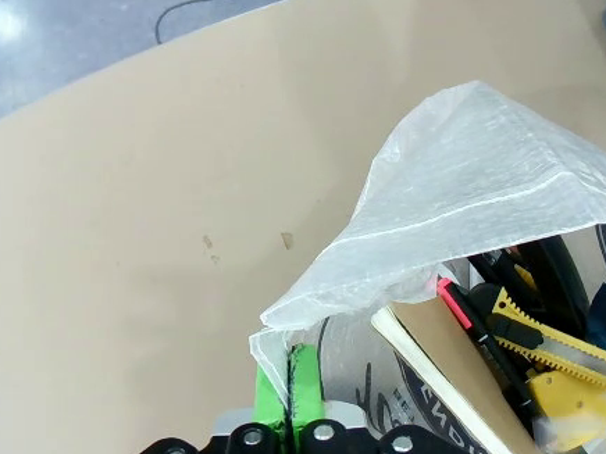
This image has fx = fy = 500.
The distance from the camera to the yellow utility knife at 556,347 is 246mm.
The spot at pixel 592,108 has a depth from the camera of 376mm.
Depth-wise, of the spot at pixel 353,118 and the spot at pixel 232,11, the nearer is the spot at pixel 353,118.
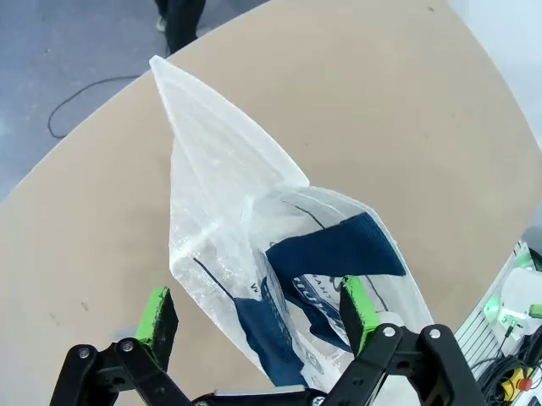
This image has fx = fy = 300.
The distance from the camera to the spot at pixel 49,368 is 309mm.
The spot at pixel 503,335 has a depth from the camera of 638mm.
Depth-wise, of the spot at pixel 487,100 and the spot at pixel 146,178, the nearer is the spot at pixel 146,178.
